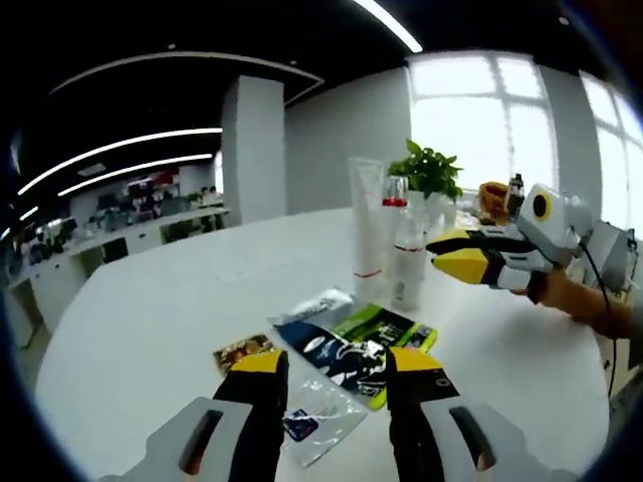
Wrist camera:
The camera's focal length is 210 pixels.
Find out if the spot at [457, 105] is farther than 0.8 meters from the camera Yes.
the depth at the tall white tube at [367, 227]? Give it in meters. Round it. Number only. 0.27
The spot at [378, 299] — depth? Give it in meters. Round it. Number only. 0.28
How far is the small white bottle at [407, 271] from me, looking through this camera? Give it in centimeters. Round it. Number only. 24
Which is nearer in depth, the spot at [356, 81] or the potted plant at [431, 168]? potted plant at [431, 168]
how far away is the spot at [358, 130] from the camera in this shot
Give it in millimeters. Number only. 2469
